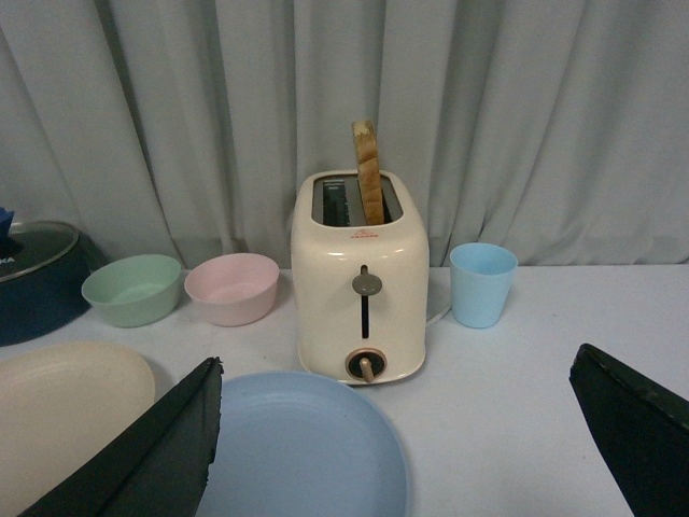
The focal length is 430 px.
Query: Is the blue cup located at a straight-line distance greater than 19cm from the gripper's fingertips? Reply YES or NO.
Result: YES
Query: Find the blue cup in the image. Is the blue plate near <307, 449> to the right or left of it?
Result: left
Query: The blue plate near <307, 449> remains still. In the picture, must the blue cup travel down or up to get to it?
Result: down
